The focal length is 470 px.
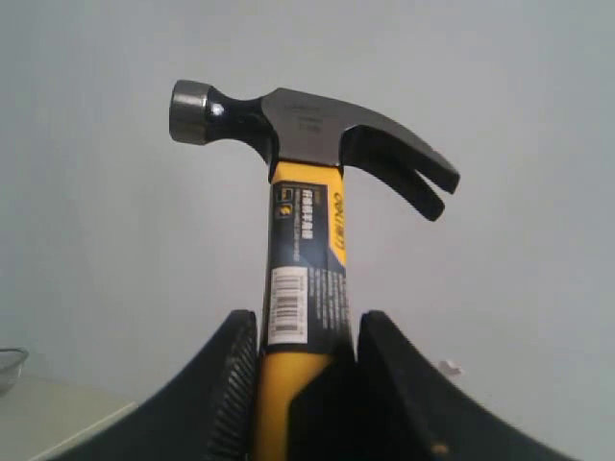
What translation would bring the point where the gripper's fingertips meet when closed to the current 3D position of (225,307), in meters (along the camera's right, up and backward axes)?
(-0.103, -0.086, -0.475)

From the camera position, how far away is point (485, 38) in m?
0.408

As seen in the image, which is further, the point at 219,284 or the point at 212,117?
the point at 219,284

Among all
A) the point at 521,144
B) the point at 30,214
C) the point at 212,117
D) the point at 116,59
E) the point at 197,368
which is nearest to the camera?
the point at 197,368

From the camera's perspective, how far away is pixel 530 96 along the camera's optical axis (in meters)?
0.400

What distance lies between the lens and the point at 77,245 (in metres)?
0.700

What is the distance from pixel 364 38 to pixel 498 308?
11.08 inches

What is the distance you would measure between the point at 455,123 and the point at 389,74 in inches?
3.01

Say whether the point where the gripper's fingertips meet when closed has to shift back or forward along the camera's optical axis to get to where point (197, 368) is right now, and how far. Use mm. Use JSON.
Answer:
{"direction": "back", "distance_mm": 40}

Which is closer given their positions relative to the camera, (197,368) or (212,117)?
(197,368)

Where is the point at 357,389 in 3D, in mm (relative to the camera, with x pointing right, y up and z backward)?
(9, -32, -85)

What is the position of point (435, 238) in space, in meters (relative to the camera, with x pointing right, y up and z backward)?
(0.125, -0.025, -0.457)

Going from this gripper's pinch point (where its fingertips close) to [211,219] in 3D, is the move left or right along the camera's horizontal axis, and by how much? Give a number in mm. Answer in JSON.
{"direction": "left", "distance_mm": 116}

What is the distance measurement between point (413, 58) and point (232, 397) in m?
0.411

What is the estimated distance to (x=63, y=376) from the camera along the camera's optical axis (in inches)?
30.69

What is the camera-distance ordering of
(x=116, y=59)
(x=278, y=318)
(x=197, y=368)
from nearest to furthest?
(x=197, y=368) → (x=278, y=318) → (x=116, y=59)

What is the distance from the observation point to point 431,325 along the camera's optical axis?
0.474 m

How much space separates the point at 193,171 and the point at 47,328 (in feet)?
1.400

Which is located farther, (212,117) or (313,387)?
(212,117)

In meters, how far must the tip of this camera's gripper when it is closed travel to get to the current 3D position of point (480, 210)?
0.352

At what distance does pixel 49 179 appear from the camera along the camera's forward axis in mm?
693

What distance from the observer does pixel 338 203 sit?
126mm

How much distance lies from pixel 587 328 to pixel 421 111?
0.776 ft

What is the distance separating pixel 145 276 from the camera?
2.132 feet

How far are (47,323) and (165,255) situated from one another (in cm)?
30.6

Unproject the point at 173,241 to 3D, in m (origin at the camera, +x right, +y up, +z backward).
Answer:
(-0.171, -0.037, -0.609)

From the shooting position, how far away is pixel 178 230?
23.66 inches
